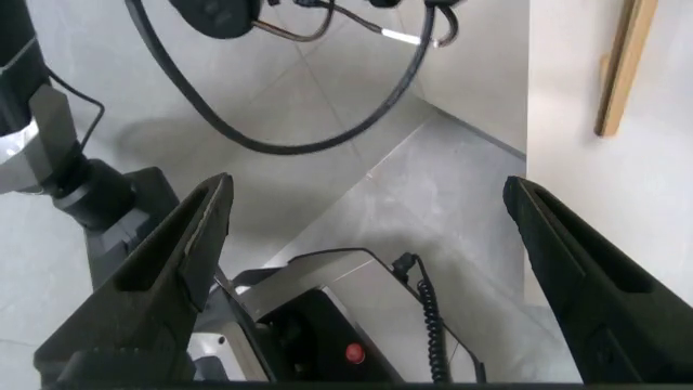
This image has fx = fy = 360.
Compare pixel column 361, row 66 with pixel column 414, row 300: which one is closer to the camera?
Pixel column 414, row 300
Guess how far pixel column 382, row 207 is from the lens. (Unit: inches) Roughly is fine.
36 in
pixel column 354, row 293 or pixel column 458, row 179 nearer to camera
Pixel column 354, row 293
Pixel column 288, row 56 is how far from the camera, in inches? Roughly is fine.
27 in
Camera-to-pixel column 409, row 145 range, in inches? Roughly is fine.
38 in
